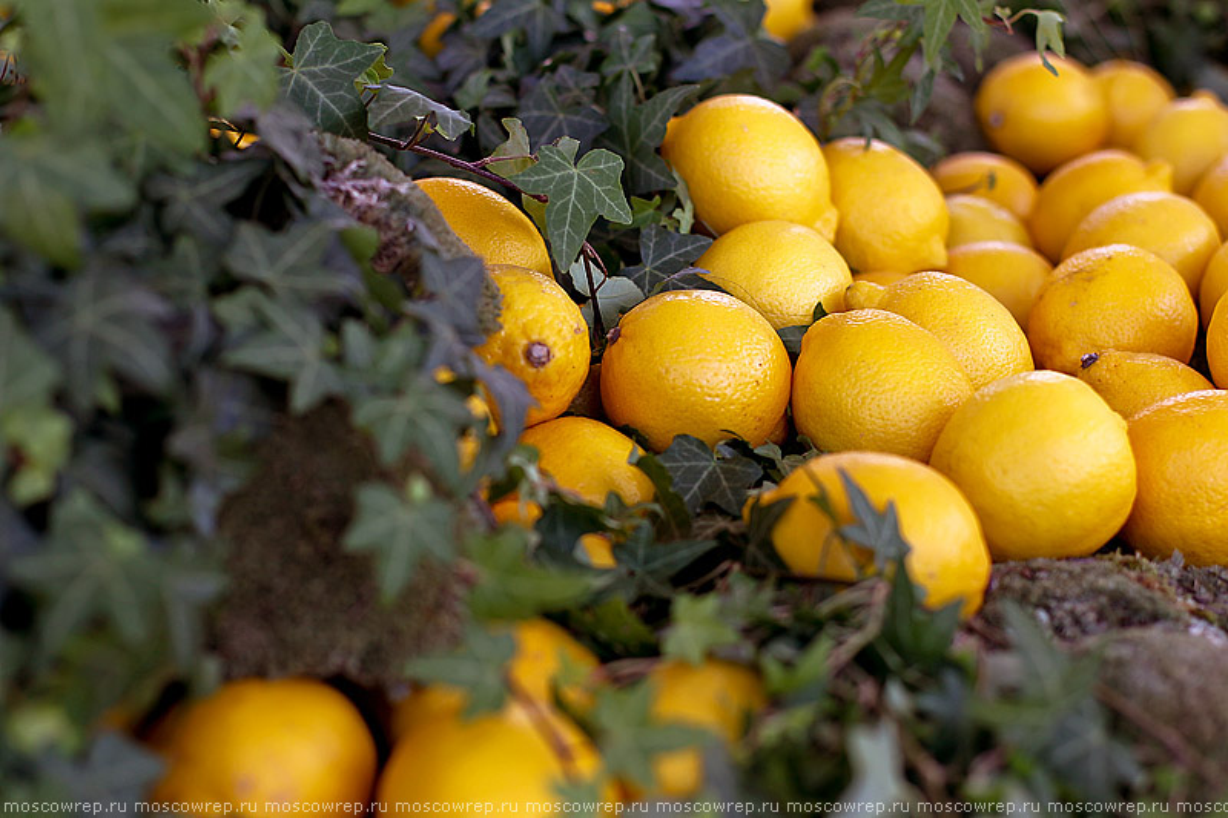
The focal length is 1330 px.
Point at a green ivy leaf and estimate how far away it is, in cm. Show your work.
Position in the image: (576, 194)
Edge pixels: (570, 266), (574, 140)
Size in pixels = sqrt((574 - 570)^2 + (266 - 140)^2) = 126 px
Real size ≈ 5.1 cm
Depth = focal length * real size / size in pixels = 1330 * 5.1 / 126 = 53.8 cm
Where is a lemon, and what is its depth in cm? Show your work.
Position in the image: (917, 516)
Edge pixels: (763, 494), (987, 556)
Size in pixels = sqrt((987 - 763)^2 + (556 - 494)^2) = 232 px
Real size ≈ 7.5 cm
Depth = focal length * real size / size in pixels = 1330 * 7.5 / 232 = 43.0 cm
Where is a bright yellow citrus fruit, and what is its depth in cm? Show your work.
Position in the image: (488, 763)
Edge pixels: (381, 774), (596, 751)
Size in pixels = sqrt((596 - 381)^2 + (774 - 751)^2) = 216 px
Real size ≈ 6.1 cm
Depth = focal length * real size / size in pixels = 1330 * 6.1 / 216 = 37.6 cm
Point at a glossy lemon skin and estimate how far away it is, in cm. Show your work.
Position in the image: (696, 370)
Edge pixels: (602, 362), (789, 378)
Size in pixels = sqrt((789 - 602)^2 + (378 - 362)^2) = 188 px
Real size ≈ 7.4 cm
Depth = focal length * real size / size in pixels = 1330 * 7.4 / 188 = 52.4 cm
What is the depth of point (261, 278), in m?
0.386
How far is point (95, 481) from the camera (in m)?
0.362
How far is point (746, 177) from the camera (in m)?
0.617
